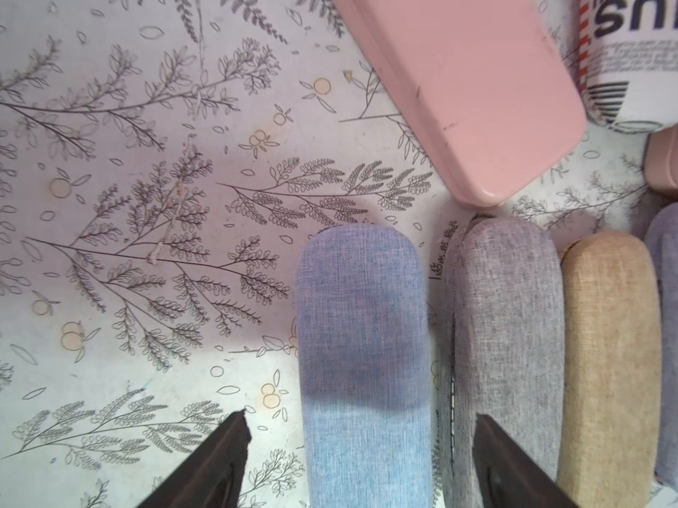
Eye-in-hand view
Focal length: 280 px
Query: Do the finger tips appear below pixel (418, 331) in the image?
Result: yes
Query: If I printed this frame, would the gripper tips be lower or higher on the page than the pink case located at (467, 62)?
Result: lower
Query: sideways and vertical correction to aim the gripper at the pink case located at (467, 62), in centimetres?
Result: 4.4 cm to the right and 10.5 cm up
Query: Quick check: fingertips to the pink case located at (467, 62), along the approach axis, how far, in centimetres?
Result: 8.9 cm
